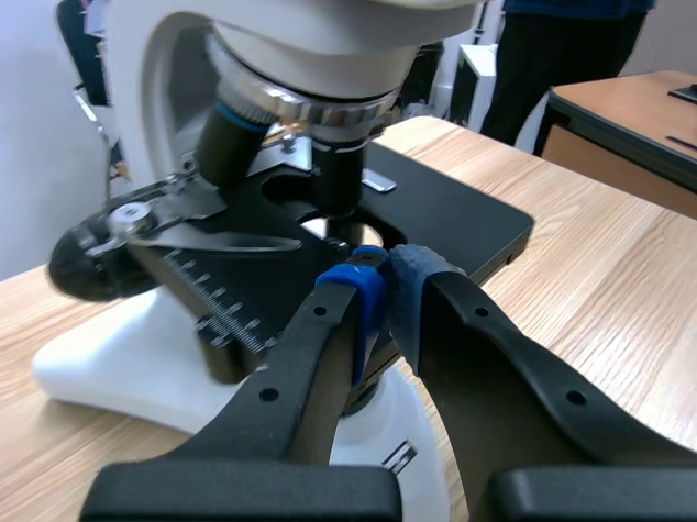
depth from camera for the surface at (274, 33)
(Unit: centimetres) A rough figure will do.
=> Around 11cm.
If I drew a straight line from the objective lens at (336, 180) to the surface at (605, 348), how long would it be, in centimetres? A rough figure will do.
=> ~33cm
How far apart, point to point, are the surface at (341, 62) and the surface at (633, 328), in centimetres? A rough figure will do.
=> About 40cm, straight-line.
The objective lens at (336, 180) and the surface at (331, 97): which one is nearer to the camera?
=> Going with the surface at (331, 97).
